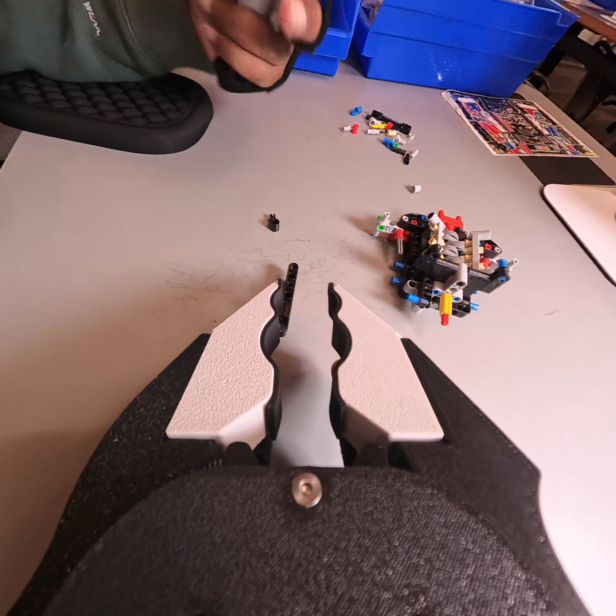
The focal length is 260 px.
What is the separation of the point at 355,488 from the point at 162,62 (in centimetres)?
37.1

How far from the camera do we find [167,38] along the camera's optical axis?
0.774 feet

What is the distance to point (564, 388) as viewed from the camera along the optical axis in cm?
18.9

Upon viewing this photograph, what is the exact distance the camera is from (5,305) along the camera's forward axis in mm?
157

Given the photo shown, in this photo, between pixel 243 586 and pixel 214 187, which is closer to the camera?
pixel 243 586

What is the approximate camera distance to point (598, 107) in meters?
1.918

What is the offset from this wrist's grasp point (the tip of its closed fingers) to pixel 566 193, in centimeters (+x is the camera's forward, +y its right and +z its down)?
(16.5, 31.7, -12.6)

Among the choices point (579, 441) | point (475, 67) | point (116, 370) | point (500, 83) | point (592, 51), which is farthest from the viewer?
point (592, 51)

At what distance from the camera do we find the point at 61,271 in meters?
0.173

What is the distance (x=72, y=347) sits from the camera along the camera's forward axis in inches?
5.95

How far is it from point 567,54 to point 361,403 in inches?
93.36

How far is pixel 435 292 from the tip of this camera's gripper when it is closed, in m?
0.100

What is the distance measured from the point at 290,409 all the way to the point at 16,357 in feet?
0.512

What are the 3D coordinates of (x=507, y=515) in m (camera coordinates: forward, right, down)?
(0.049, 0.038, 0.040)

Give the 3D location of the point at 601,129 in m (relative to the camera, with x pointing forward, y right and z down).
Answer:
(1.768, 2.009, -1.221)

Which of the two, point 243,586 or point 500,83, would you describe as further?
point 500,83

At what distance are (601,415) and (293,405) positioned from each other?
8.63 inches

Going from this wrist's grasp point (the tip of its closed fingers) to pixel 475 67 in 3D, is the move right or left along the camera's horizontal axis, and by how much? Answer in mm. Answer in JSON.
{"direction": "right", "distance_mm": 259}

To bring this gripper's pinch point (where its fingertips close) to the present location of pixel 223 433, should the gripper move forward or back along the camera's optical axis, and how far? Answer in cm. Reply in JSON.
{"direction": "back", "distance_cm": 9.0}

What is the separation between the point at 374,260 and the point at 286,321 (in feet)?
0.347

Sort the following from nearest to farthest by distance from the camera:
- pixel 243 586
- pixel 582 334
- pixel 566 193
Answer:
pixel 243 586
pixel 582 334
pixel 566 193

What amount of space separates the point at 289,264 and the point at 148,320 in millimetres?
105

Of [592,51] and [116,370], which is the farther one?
[592,51]

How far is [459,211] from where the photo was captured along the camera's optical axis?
10.77 inches

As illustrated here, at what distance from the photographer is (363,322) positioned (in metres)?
0.102

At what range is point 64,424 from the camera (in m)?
0.133

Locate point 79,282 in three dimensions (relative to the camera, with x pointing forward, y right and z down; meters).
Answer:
(0.171, -0.151, -0.017)
